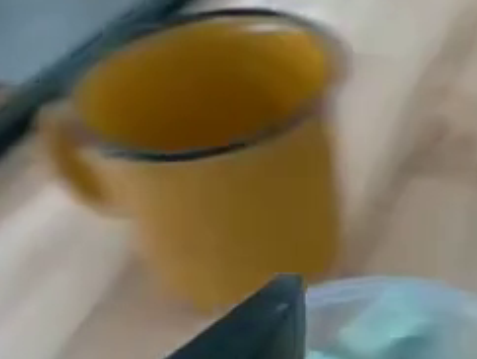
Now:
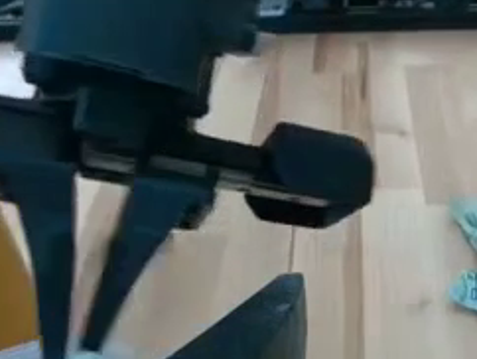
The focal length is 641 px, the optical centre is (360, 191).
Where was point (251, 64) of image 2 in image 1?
out of view
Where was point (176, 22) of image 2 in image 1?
moved
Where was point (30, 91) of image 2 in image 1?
out of view
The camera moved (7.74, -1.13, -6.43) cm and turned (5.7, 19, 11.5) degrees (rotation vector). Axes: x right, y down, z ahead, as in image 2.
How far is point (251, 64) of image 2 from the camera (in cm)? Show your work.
Match in image 1: out of view, so can't triangulate
Depth ≈ 61.4 cm
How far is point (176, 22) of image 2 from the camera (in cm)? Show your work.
Match in image 1: it moved, so can't triangulate
Depth ≈ 17.5 cm
